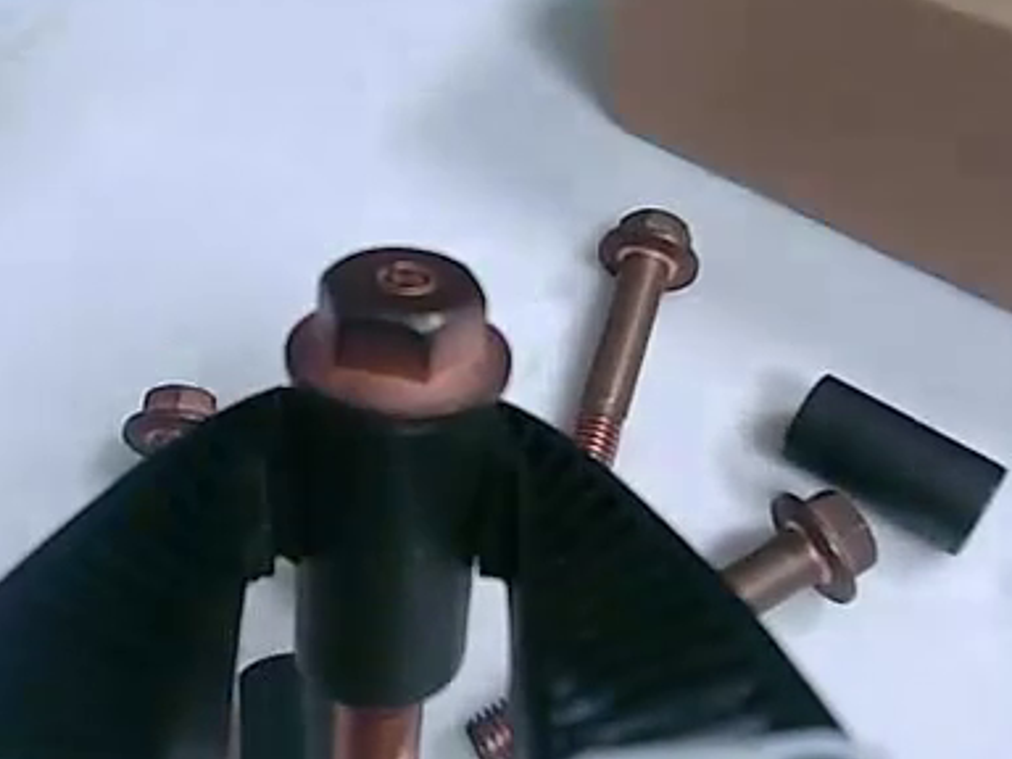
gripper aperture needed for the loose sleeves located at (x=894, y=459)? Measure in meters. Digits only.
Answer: 0.016
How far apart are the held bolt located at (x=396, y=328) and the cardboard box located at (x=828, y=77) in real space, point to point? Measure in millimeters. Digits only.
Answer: 147
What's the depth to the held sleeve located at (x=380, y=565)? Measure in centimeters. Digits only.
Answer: 11.8
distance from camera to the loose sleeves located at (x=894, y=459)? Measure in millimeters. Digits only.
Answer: 205
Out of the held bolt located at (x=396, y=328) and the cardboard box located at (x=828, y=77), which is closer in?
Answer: held bolt
